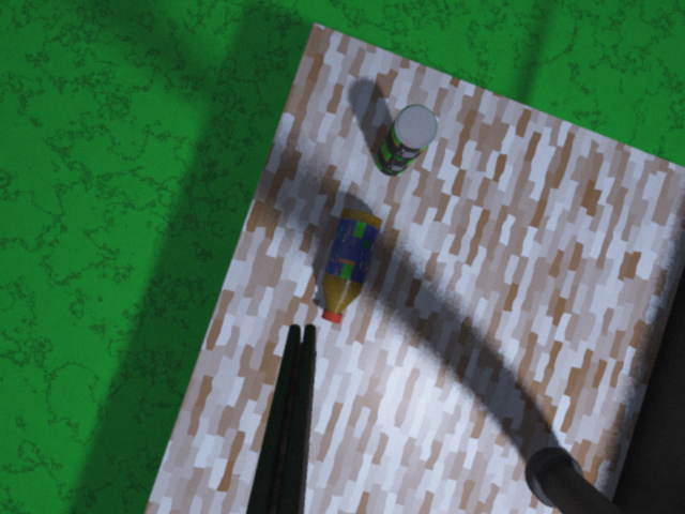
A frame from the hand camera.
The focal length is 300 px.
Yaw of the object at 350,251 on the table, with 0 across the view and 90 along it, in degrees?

Approx. 73°

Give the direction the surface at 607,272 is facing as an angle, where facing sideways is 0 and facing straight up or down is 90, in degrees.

Approx. 90°

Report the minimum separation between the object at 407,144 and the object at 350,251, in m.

Approx. 0.078 m

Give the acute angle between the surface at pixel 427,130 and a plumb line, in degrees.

Approx. 89°

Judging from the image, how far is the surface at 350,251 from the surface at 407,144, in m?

Approx. 0.157 m

